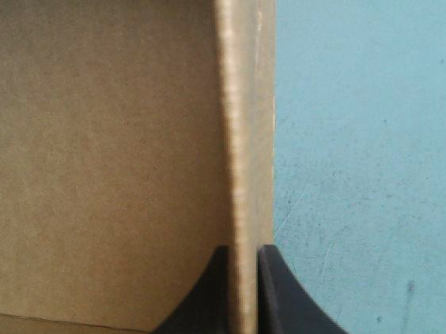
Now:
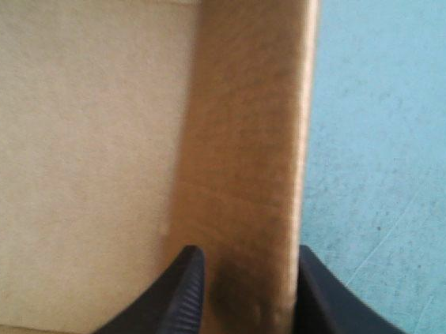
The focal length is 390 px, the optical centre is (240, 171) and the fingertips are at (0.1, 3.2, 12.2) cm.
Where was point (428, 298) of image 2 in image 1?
[329, 245]
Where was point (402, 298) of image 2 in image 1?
[311, 246]
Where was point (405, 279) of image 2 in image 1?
[311, 233]
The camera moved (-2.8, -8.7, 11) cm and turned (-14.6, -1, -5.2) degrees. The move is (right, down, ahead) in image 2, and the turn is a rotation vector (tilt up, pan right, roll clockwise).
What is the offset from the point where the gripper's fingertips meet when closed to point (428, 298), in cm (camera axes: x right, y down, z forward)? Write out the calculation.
Match in image 1: (329, 245)
Lens distortion: small
Without the rotation = (329, 245) rotated by (14.6, 1, 5.2) degrees = (332, 153)
Shift in y = 153 - 298 = -145 px
Pixels from centre = 153 - 171 = -18 px
Depth = (focal length * move down - pixels from centre * move ahead) / shift = (390 * (-8.7) - (-18) * 11) / (-145) = (-3393 - (-198)) / (-145) = -3195 / (-145) = 22.0 cm
Right of the camera = (x - centre x) * depth / focal length = (428 - 240) * 22.0 / 390 = 10.6 cm
Down from the camera = (y - centre y) * depth / focal length = (298 - 171) * 22.0 / 390 = 7.2 cm
Offset = (right, down, depth) - fingertips = (10.6, 7.2, 22.0) - (0.1, 3.2, 12.2) = (10.5, 4.0, 9.8) cm
Between the fingers? no
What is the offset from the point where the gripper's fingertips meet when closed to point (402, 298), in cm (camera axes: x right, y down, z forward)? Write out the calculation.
Match in image 1: (311, 246)
Lens distortion: small
Without the rotation = (311, 246) rotated by (14.6, 1, 5.2) degrees = (314, 152)
Shift in y = 152 - 298 = -146 px
Pixels from centre = 152 - 171 = -19 px
Depth = (focal length * move down - pixels from centre * move ahead) / shift = (390 * (-8.7) - (-19) * 11) / (-146) = (-3393 - (-209)) / (-146) = -3184 / (-146) = 21.8 cm
Right of the camera = (x - centre x) * depth / focal length = (402 - 240) * 21.8 / 390 = 9.1 cm
Down from the camera = (y - centre y) * depth / focal length = (298 - 171) * 21.8 / 390 = 7.1 cm
Offset = (right, down, depth) - fingertips = (9.1, 7.1, 21.8) - (0.1, 3.2, 12.2) = (9.0, 3.9, 9.6) cm
Between the fingers? no
